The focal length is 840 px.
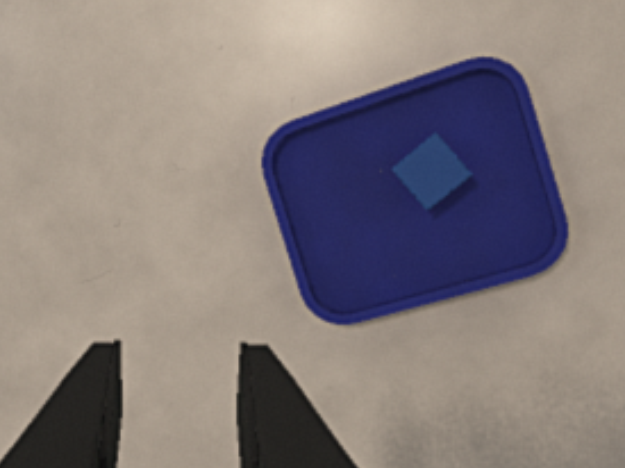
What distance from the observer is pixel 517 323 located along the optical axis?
0.441 metres

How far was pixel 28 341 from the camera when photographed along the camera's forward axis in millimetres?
473

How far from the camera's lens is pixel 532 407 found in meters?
0.444

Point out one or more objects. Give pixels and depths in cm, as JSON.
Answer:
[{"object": "block", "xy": [432, 171], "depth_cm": 41.0}, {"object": "tray", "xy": [380, 228], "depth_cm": 44.1}]

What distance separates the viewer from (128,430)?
1.544 ft
